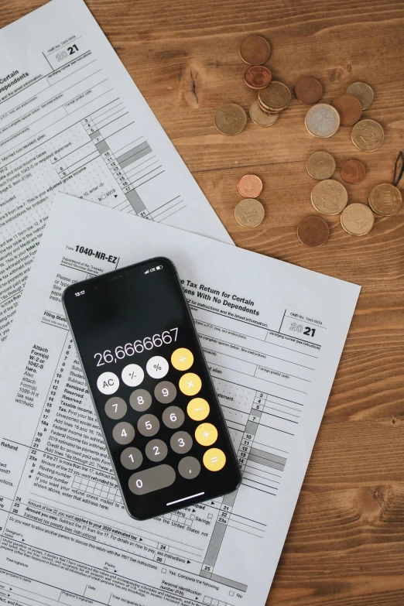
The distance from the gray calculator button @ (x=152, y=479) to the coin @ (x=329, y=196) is 215mm.
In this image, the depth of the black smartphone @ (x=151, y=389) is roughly 500mm.
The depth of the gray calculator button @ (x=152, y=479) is 494mm.
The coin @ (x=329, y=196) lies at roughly 518mm from the camera.
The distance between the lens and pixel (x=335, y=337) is 516mm.
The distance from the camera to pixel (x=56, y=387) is 514mm.
